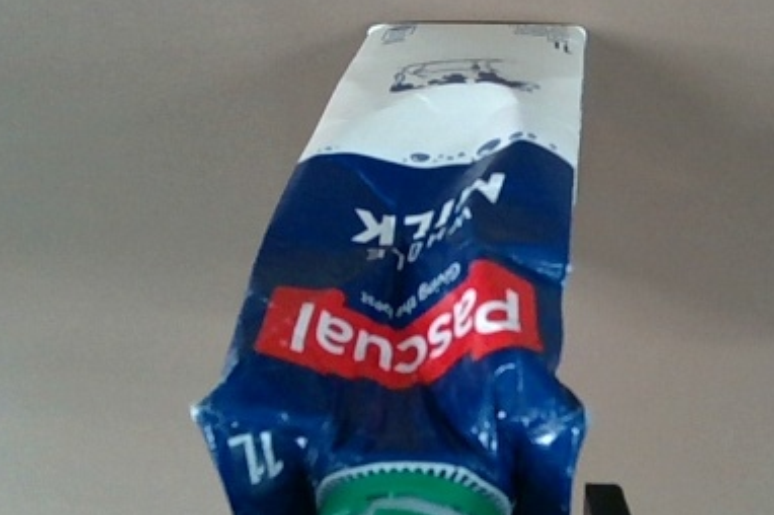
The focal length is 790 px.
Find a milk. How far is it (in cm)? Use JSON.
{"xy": [424, 276], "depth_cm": 14.4}
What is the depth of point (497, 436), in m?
0.119
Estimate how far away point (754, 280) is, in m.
0.305
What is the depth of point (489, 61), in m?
0.226
